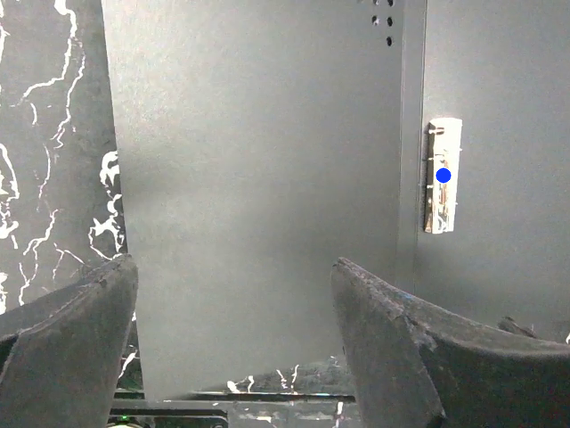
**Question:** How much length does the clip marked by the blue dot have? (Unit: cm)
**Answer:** 10.2

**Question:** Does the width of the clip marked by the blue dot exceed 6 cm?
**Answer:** no

